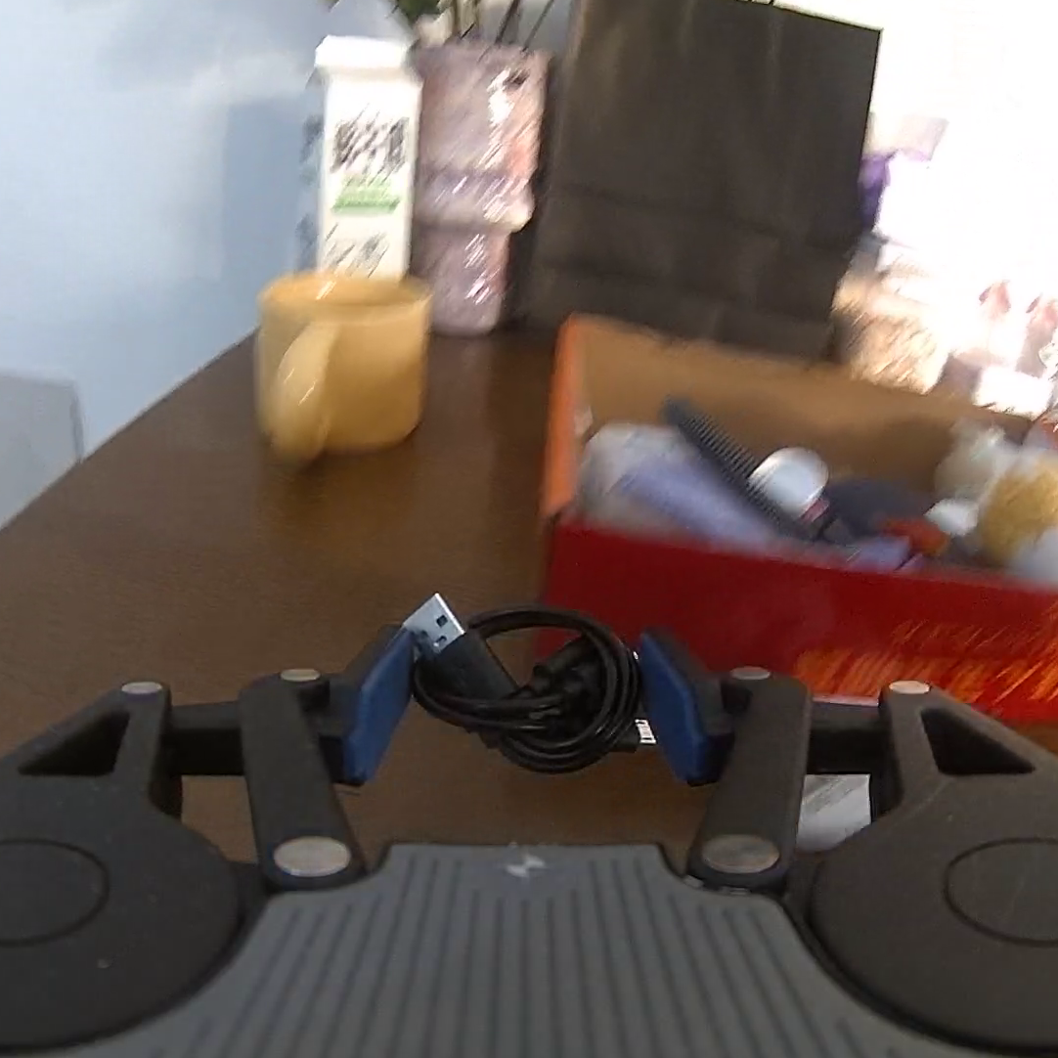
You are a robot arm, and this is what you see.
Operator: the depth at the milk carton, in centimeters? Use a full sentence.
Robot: From where the picture was taken, the milk carton is about 47.6 centimetres away.
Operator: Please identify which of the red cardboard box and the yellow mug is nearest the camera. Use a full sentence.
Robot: Depth-wise, of the red cardboard box and the yellow mug, the nearer is the red cardboard box.
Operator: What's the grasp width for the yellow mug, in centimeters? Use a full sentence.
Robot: The width across the yellow mug works out to 9.3 centimetres.
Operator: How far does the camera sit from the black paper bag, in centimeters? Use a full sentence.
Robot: From the lens, the black paper bag is about 54.9 centimetres away.
